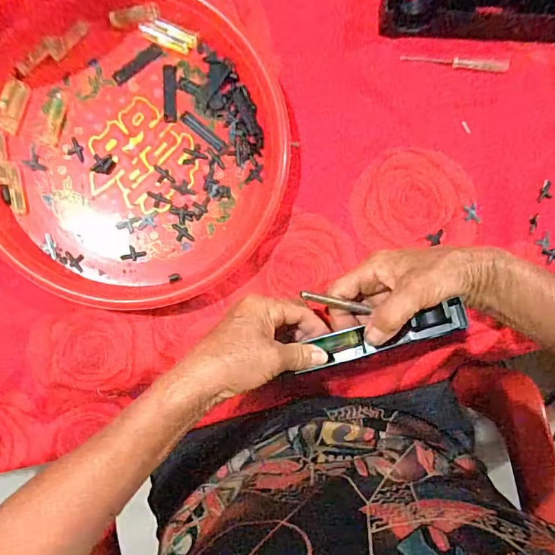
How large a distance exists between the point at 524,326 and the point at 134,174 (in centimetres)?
33.4

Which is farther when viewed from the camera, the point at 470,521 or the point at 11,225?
the point at 11,225

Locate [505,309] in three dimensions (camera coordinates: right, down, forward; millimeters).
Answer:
(170, 26, 336)

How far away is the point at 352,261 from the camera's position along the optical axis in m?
0.410

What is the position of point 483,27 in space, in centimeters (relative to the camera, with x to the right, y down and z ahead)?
(17.5, -20.2, 42.6)

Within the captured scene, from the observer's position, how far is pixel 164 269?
0.402m

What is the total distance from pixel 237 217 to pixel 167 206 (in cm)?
5.9

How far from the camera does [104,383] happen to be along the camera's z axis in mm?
398

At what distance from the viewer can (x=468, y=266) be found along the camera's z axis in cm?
32.9

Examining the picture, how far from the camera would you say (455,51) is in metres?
0.427

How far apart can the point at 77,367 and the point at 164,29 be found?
0.289m

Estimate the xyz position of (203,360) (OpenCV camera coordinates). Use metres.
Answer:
(-0.047, 0.055, 0.291)

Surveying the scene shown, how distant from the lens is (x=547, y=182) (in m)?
0.418

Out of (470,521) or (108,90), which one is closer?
(470,521)

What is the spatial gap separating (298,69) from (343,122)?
0.058 meters

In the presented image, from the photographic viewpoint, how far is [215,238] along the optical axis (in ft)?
1.339

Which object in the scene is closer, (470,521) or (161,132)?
(470,521)

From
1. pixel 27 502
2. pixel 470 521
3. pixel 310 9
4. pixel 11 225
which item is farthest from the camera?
pixel 310 9

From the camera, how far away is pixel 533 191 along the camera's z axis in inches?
16.45

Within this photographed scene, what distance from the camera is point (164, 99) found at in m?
0.420

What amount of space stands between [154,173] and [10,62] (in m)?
0.139

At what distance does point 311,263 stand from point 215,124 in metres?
0.140

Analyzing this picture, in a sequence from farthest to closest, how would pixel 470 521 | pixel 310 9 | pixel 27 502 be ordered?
pixel 310 9
pixel 27 502
pixel 470 521
